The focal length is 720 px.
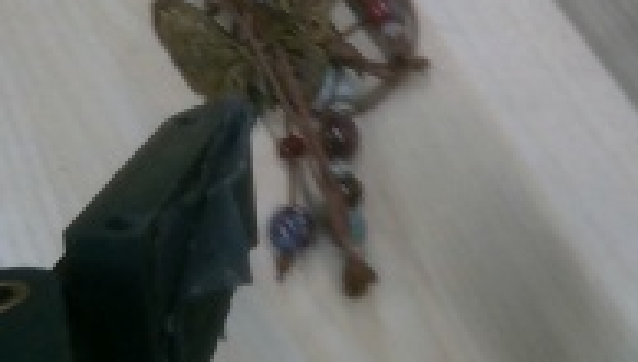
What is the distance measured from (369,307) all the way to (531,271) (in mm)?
34

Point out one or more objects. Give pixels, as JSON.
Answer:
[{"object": "necklace", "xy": [287, 31]}]

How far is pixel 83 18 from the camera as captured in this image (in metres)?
0.178

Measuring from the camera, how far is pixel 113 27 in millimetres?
176

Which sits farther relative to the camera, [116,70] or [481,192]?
[116,70]

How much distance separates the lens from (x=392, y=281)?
0.499 ft

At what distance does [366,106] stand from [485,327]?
0.053 meters

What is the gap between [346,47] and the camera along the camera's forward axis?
15.2 centimetres

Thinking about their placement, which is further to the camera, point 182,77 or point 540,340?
point 182,77

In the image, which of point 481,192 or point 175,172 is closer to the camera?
point 175,172

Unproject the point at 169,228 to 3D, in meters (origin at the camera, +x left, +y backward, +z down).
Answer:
(0.015, -0.074, 0.005)

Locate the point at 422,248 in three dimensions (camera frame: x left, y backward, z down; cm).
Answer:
(-2.2, -15.2, 1.4)

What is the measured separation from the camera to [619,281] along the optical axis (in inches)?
5.63

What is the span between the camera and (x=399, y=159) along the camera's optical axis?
157mm

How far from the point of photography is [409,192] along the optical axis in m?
0.155

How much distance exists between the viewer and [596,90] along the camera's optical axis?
151 millimetres

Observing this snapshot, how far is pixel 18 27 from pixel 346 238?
9.7 centimetres
